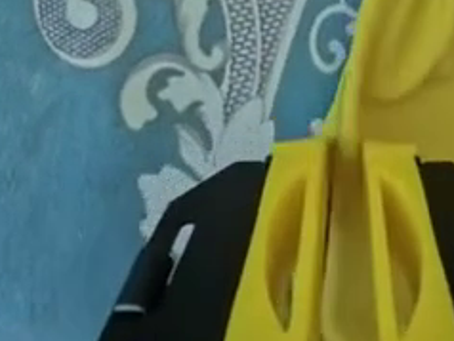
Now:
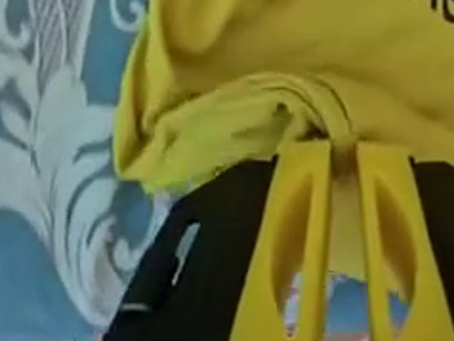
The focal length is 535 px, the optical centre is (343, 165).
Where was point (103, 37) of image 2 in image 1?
[300, 73]
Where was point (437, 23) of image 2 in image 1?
out of view
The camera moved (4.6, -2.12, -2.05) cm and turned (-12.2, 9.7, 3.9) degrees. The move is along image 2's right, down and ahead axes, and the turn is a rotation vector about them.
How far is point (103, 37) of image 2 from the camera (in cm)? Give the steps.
Same point in image 1: (300, 73)
Lens distortion: too large to triangulate
Depth by eye ≈ 20.8 cm
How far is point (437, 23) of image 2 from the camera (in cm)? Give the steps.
Same point in image 1: out of view, so can't triangulate
Depth by eye ≈ 36.6 cm
